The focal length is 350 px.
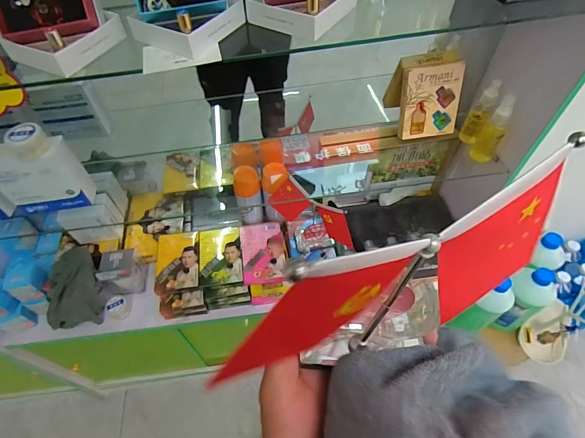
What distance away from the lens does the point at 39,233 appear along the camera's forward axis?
2.902ft

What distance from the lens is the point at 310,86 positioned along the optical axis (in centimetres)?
220.5

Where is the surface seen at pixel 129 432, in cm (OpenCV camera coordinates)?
(-57.2, 74.8, 118.2)

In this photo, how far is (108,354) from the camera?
109.2 centimetres

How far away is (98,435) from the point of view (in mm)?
1151

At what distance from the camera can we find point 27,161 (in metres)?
0.581

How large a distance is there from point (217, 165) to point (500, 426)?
3.115 feet

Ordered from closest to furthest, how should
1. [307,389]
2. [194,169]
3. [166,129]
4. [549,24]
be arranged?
[307,389] → [549,24] → [194,169] → [166,129]

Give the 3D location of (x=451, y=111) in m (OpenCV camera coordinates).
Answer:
(0.319, -0.219, 0.735)

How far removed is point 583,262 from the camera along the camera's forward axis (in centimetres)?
131.2

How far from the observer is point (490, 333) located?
1.125 meters

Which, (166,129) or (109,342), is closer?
(109,342)

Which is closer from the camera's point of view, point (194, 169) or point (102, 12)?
point (102, 12)

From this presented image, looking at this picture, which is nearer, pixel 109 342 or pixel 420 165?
pixel 420 165

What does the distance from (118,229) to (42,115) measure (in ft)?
1.036

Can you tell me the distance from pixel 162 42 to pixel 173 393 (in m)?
1.236

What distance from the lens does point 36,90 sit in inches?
26.76

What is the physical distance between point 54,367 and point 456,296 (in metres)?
1.217

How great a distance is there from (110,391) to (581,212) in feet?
6.207

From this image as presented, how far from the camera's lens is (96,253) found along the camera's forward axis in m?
0.861

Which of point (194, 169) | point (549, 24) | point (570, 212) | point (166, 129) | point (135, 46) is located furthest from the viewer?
point (166, 129)

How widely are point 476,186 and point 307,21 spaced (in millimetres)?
511

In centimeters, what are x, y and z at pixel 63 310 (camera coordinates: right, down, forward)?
(-52.2, 20.7, 75.6)
